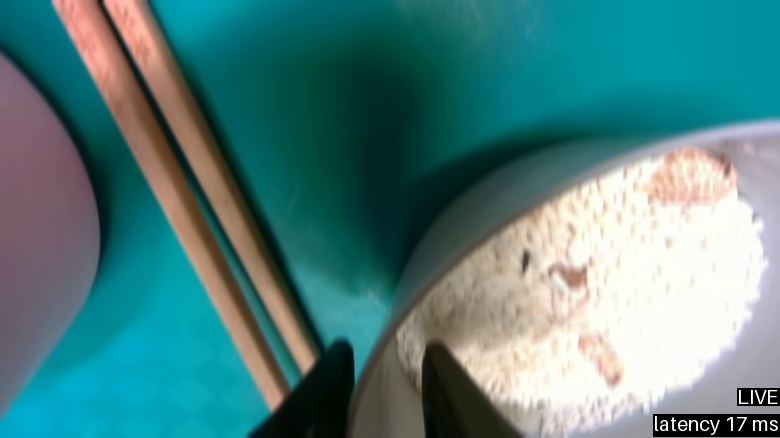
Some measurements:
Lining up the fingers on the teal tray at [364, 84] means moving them 5 millimetres to the left and 61 millimetres up.
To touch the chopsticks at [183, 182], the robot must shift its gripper 51 millimetres to the left, 38 millimetres up and 21 millimetres forward.
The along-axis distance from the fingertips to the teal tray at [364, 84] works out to 27 millimetres.
